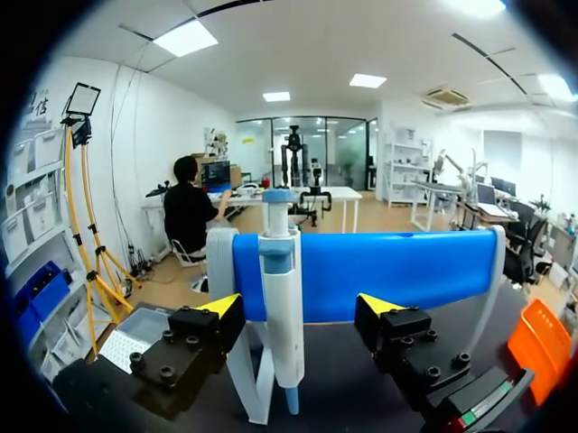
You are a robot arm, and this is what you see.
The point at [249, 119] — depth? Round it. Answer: I'd say 5.0 m.
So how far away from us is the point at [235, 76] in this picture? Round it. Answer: Roughly 2.4 m.
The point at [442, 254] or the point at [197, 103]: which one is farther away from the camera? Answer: The farther one is the point at [197, 103].
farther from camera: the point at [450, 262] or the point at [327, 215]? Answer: The point at [327, 215] is farther.
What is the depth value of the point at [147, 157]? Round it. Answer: I'd estimate 1.9 m.
